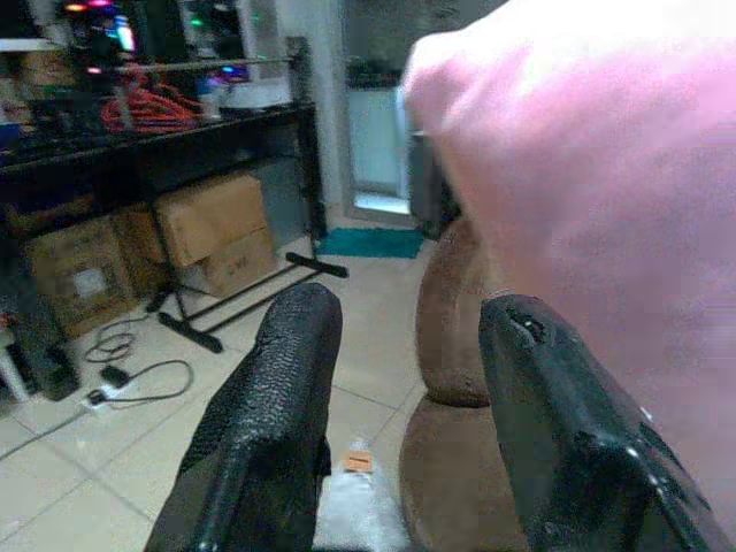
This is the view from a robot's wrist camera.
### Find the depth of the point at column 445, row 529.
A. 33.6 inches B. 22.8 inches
B.

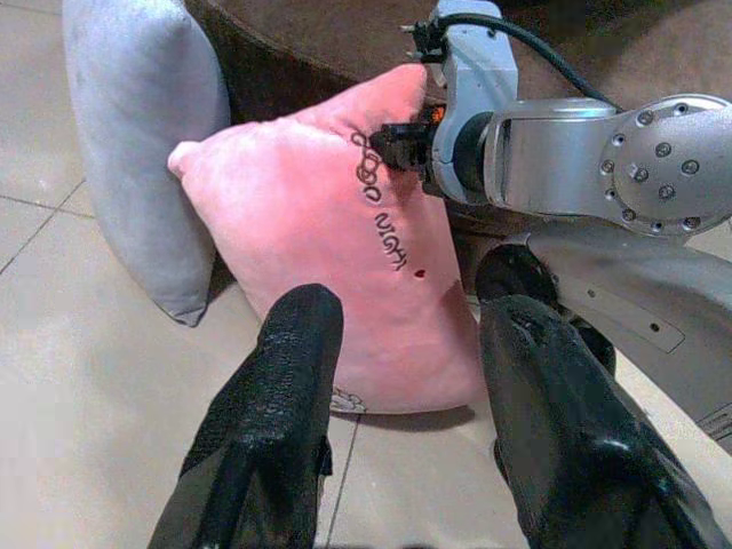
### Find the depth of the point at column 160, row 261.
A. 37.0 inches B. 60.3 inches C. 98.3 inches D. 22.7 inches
D.

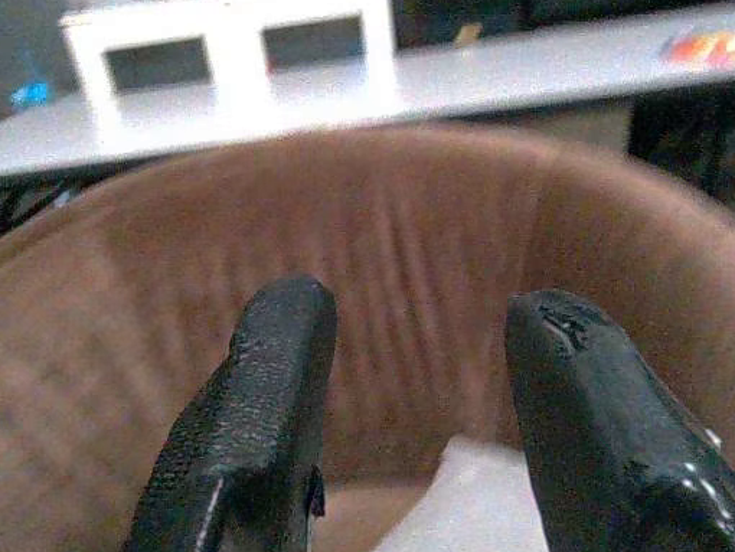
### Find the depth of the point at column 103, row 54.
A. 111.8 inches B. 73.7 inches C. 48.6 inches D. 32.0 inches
C.

